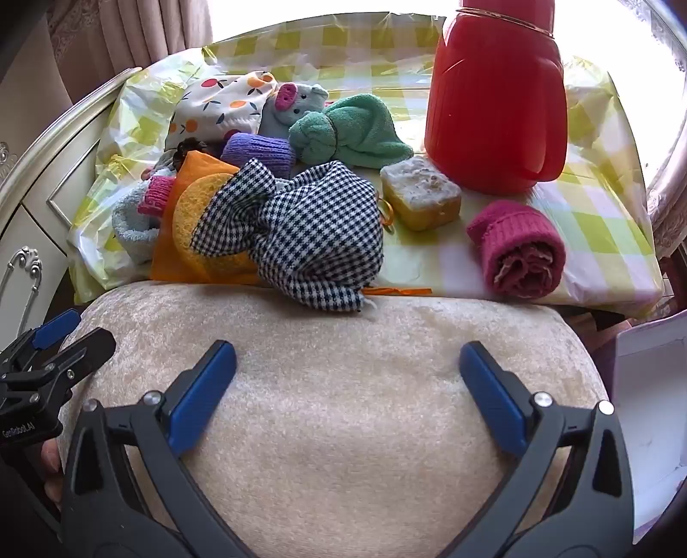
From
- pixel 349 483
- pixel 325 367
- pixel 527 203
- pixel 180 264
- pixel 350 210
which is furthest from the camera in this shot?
pixel 527 203

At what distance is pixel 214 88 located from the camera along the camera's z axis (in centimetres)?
21.9

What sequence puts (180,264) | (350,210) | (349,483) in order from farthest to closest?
(180,264)
(350,210)
(349,483)

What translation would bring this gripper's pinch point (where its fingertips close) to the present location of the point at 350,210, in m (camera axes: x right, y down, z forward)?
(0.001, -0.066, 0.006)

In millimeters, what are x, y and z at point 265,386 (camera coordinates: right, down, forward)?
(-33, 48, 95)

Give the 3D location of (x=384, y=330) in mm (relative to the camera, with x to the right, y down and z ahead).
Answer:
(17, 29, 120)

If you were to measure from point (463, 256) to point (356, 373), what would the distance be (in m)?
0.129

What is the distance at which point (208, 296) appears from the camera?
0.140 metres

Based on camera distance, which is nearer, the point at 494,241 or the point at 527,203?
the point at 494,241

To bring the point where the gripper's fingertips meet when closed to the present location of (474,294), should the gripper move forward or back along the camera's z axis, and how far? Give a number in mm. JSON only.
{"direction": "forward", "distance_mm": 38}

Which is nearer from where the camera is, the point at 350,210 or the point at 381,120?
the point at 350,210

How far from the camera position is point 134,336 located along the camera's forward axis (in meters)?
0.106

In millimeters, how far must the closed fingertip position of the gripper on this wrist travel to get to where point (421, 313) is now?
39

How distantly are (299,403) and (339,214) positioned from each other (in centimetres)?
9.0

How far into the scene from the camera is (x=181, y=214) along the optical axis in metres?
0.159

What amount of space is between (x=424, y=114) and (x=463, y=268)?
0.272 meters

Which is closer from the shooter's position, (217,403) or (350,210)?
(217,403)

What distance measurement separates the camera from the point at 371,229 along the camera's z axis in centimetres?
13.5

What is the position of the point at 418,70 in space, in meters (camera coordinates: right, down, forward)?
(0.150, -0.412, 0.422)

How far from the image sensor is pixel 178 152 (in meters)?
0.200

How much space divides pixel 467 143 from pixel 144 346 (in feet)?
0.888

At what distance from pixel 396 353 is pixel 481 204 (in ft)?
0.571

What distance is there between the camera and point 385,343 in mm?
114

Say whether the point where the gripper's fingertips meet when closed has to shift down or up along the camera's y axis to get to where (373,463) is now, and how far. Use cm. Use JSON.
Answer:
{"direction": "down", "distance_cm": 2.8}

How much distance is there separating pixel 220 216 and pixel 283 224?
0.112ft

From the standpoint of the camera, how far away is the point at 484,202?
0.216m

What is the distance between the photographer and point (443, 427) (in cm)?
7.9
